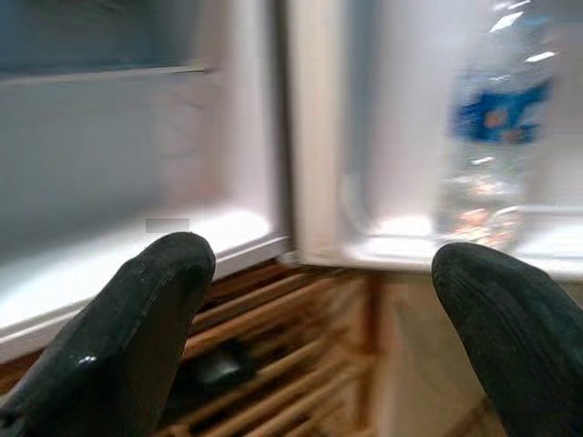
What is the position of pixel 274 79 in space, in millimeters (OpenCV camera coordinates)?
(-27, -173, 461)

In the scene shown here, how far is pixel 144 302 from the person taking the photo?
0.064m

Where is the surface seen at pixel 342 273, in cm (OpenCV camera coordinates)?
(5.9, 7.1, 48.1)

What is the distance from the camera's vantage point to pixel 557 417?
61 mm

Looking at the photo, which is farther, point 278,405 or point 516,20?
point 278,405

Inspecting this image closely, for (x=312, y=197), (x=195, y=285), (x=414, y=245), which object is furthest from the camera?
(x=312, y=197)

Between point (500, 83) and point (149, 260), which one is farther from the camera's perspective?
point (500, 83)

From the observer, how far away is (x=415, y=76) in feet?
1.109

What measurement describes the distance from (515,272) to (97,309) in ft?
0.254

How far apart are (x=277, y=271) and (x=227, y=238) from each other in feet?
0.261

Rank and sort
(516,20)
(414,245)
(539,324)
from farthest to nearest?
(414,245) > (516,20) > (539,324)

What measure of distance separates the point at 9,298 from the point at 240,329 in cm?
22.8

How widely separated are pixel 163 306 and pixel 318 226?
41.2 cm

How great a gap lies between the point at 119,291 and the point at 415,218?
0.345 meters

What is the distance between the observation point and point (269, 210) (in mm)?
523

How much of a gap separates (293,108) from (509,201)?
0.261 m

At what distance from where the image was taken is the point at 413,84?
13.47 inches

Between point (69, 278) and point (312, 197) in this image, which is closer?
point (69, 278)

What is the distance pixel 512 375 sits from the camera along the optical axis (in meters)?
0.069

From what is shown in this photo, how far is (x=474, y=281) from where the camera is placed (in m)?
0.081

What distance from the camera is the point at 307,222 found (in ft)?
1.581

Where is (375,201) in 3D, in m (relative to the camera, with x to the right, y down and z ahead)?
(0.089, -0.019, 0.419)

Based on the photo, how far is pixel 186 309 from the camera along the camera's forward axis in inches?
3.28
